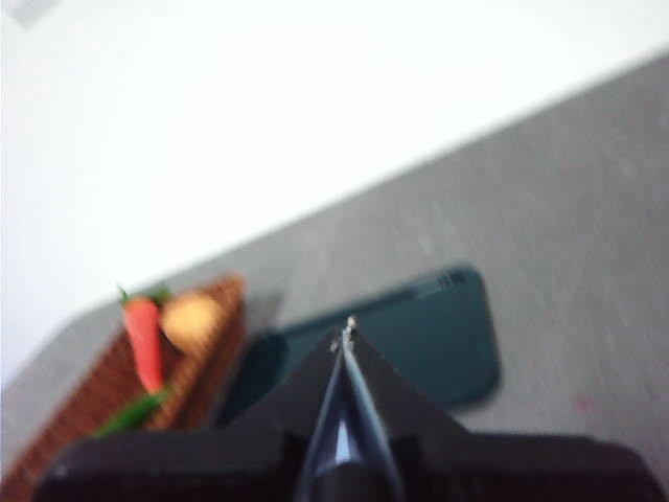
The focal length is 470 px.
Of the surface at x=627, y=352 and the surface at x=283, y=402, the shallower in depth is the surface at x=283, y=402.
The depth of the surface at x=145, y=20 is 69 cm.
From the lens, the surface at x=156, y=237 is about 86 cm away.
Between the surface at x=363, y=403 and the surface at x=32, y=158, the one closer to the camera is the surface at x=363, y=403.
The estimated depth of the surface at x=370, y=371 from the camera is 10 cm.
